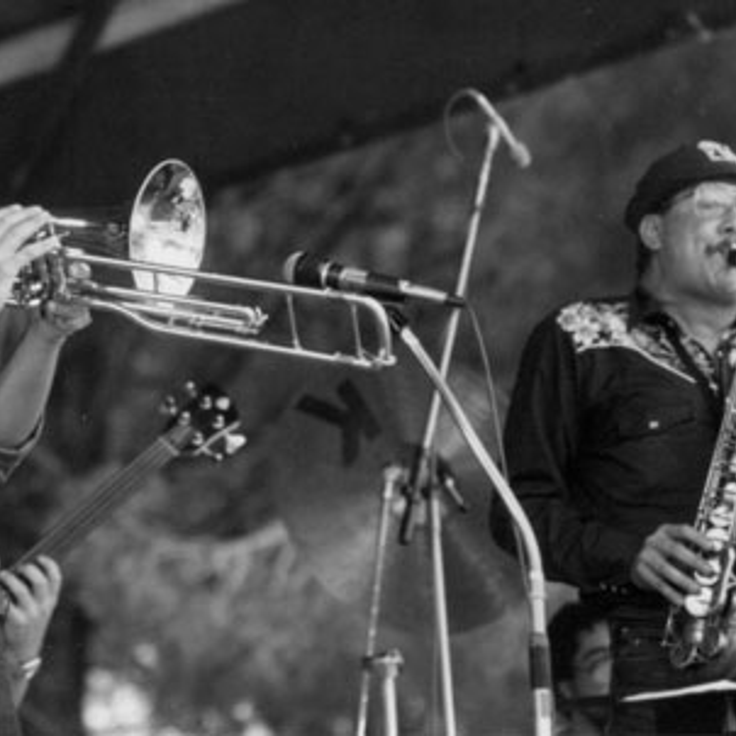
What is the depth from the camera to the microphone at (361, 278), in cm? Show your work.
Opposite edges: (283, 264), (464, 300)
True size parallel to the image plane ≈ 26.7 cm
Apparent size = √((464 - 283)² + (300 - 264)²) = 185 px
Focal length ≈ 4220 px
Depth = focal length · true size / apparent size = 4220 · 26.7 / 185 = 609.0 cm
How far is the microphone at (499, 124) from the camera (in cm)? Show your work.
Opposite edges: (473, 88), (529, 166)
True size parallel to the image plane ≈ 21.7 cm
Apparent size = √((529 - 473)² + (166 - 88)²) = 96 px
Depth = focal length · true size / apparent size = 4220 · 21.7 / 96 = 953.9 cm
